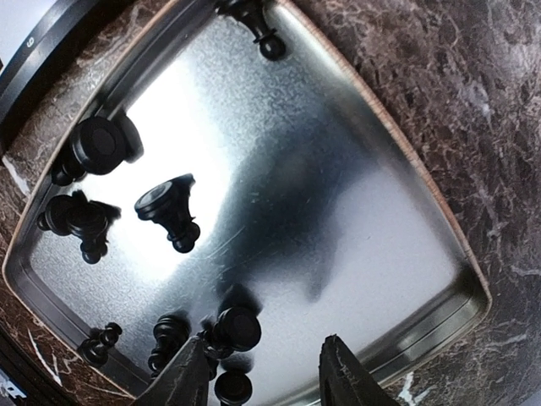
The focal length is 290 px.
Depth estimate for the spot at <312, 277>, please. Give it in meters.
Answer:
Around 0.107m.
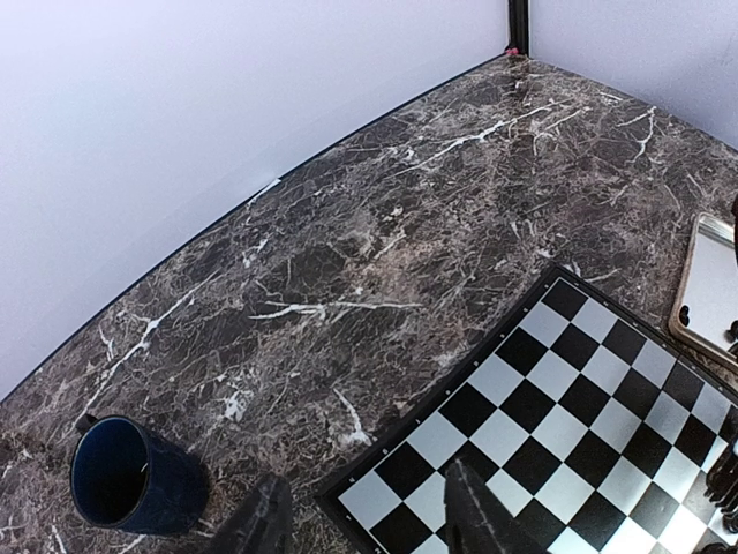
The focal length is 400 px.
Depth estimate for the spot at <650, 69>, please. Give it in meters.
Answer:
Around 0.475m.
